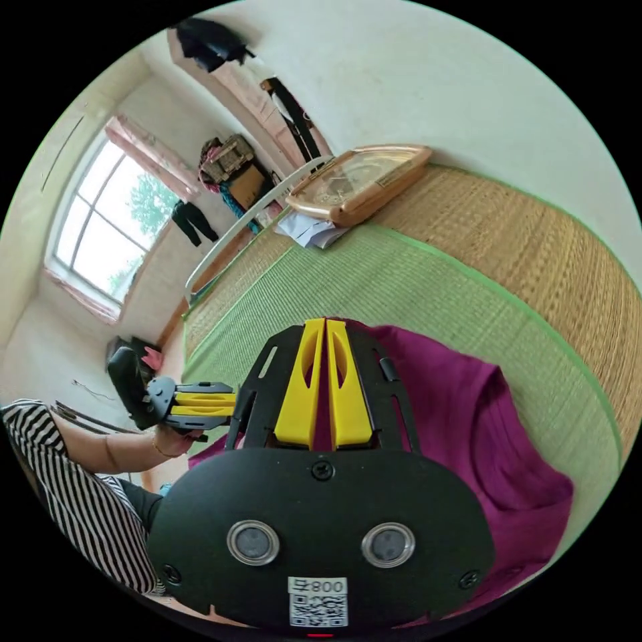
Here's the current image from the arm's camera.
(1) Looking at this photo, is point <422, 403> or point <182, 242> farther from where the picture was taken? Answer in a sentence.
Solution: That would be point <182, 242>.
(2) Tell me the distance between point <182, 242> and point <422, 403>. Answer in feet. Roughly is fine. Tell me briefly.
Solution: Best guess: 13 feet.
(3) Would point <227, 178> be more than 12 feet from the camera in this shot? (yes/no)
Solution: No
